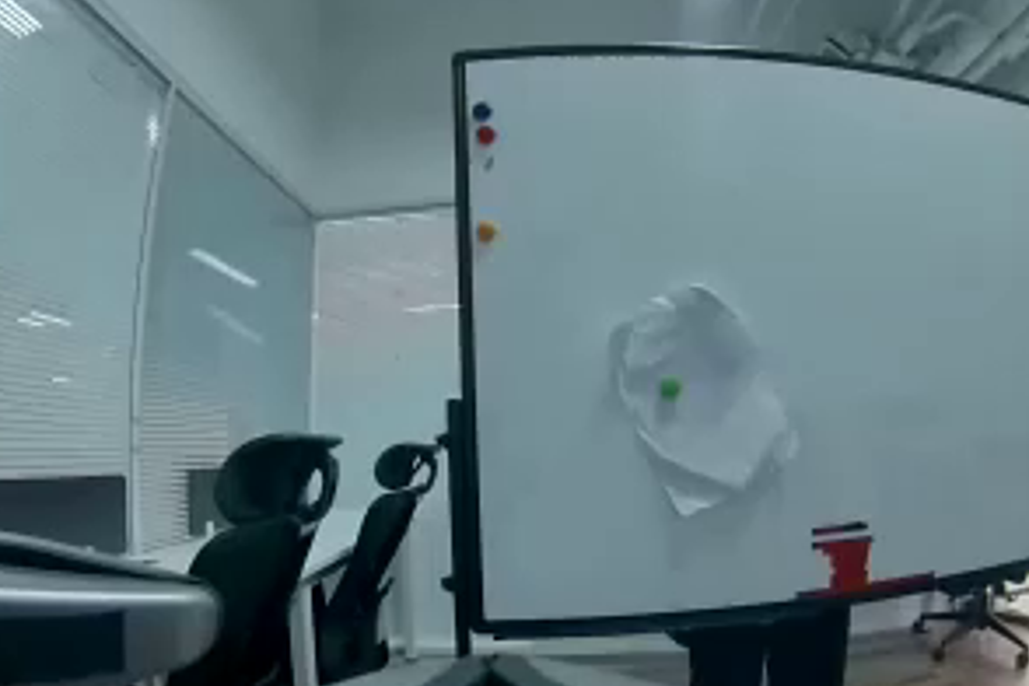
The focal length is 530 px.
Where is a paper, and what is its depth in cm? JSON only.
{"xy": [694, 379], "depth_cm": 70.6}
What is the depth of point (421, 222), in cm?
280.0
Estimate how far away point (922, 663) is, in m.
1.871
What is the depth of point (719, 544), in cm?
68.5
